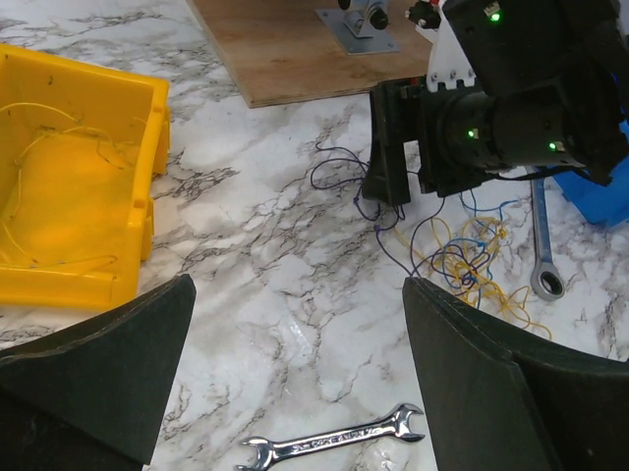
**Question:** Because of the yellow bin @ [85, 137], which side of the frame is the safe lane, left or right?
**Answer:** right

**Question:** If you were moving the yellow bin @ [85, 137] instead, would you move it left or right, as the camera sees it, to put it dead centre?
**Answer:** right

